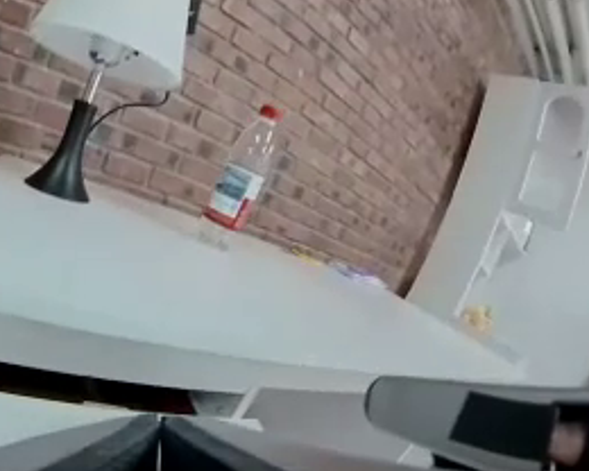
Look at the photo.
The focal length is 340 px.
how much further is the bottle at (245, 173) than the point at (35, 21) from the cam
21.9 centimetres
Which one is deeper in the image, the point at (21, 349) or the lamp at (109, 10)?
The lamp at (109, 10)
Compare the depth of the point at (100, 55) and the point at (112, 16); which is closer to the camera?
The point at (112, 16)
Find the distance between the point at (166, 223) and the camera.
54.6 centimetres
Checking: how far is the point at (334, 440) from my camera right now?
79.8 centimetres
